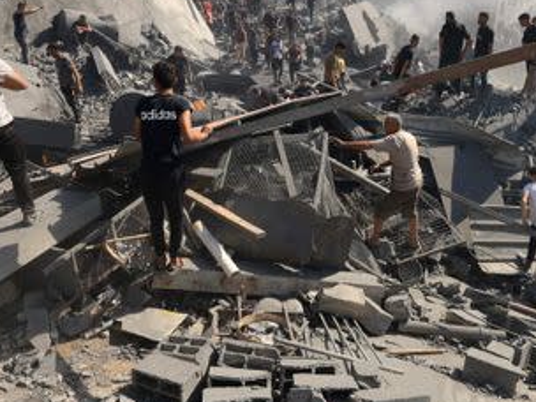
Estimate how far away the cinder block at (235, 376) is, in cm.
318.4
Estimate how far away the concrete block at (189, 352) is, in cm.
343.6
